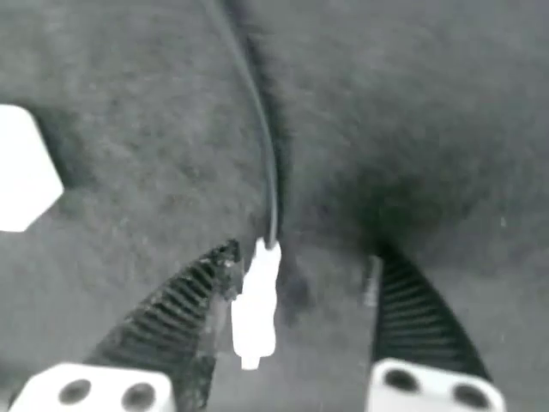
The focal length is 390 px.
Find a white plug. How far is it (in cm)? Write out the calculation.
Pixel: (31, 186)
Edge pixels: (31, 116), (31, 223)
Size in pixels = 223 - 116 = 107 px
Physical size: about 2.9 cm
Distance from the camera = focal length * physical size / size in pixels = 390 * 2.9 / 107 = 10.6 cm
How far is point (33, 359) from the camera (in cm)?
21.5
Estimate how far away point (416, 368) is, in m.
0.079
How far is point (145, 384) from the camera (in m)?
0.075
